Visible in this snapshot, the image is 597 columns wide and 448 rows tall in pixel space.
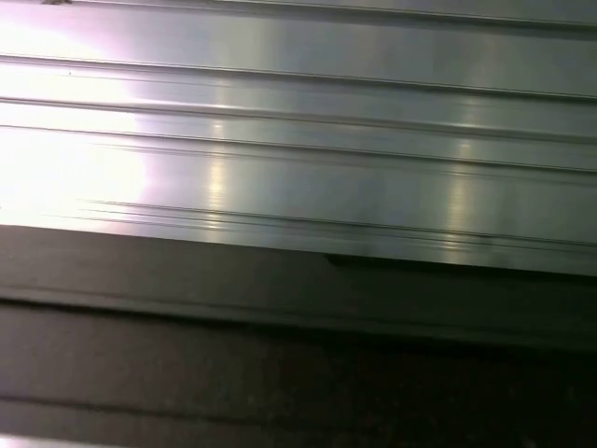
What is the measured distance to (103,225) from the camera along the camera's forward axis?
256mm

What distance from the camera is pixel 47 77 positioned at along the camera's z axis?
232 millimetres

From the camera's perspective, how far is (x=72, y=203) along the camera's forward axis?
0.252 meters

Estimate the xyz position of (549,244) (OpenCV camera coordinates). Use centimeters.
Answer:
(16.5, 1.0, 23.9)

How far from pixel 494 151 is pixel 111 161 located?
245mm

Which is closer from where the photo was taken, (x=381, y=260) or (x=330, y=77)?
(x=330, y=77)

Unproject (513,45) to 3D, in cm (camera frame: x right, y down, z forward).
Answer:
(12.5, -10.6, 21.0)

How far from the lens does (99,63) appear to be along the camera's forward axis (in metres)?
0.228

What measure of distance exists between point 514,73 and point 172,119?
20.8cm

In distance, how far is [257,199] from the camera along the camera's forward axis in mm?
243

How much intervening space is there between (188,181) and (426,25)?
0.566 ft

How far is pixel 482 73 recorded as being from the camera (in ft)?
0.703

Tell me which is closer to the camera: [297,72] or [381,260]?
[297,72]

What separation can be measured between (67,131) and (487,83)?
265 millimetres

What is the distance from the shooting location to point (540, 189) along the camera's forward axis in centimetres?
23.1

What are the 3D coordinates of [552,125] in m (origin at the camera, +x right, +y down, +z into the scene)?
(0.150, -0.061, 0.214)

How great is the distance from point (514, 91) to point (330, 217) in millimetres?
132

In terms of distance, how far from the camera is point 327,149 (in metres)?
0.232

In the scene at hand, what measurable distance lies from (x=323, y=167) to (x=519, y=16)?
0.138m

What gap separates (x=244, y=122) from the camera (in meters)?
0.232
